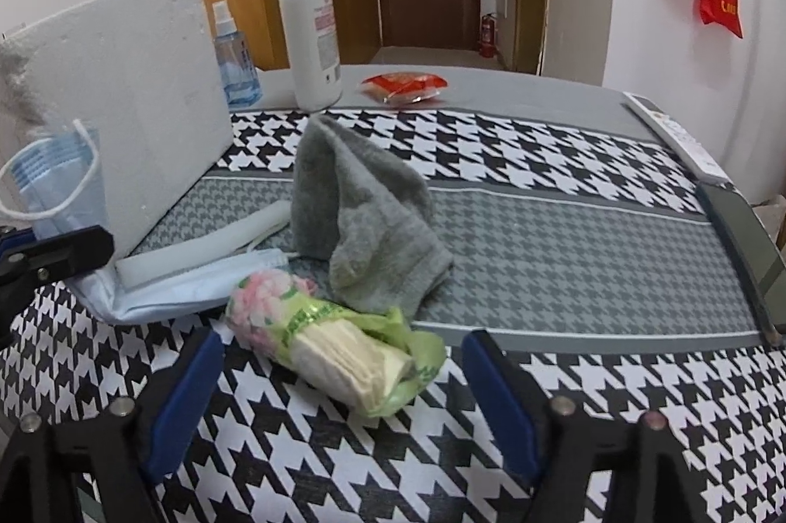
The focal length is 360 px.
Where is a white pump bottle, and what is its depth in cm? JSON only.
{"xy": [309, 32], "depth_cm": 28.8}
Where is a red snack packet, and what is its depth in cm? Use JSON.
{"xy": [405, 84], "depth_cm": 31.6}
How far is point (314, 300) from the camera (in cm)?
12.1
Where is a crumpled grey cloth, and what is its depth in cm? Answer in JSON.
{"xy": [364, 213], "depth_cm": 13.9}
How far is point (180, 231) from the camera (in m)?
0.223
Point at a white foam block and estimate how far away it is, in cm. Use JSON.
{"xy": [119, 90], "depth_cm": 17.5}
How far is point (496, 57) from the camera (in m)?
2.966
